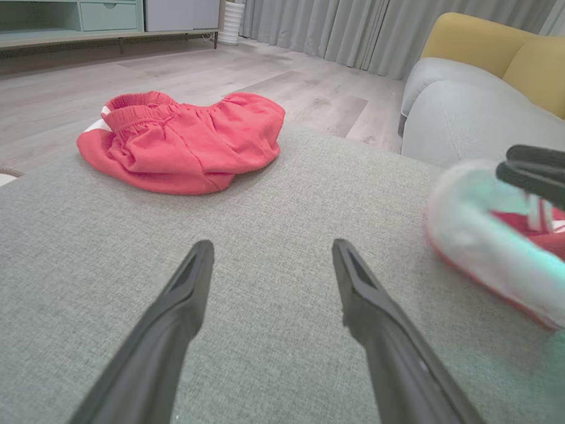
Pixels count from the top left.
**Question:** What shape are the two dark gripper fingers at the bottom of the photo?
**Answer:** They're long and narrow, tapering to rounded tips.

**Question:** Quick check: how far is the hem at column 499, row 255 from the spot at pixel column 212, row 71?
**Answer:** approx. 2.246 m

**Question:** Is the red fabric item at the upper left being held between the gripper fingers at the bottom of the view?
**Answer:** No, it's lying on the grey surface away from those fingers.

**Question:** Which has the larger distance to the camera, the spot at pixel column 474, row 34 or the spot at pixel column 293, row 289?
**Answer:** the spot at pixel column 474, row 34

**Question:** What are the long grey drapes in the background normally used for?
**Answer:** They're curtains, used to cover windows and block light or give privacy.

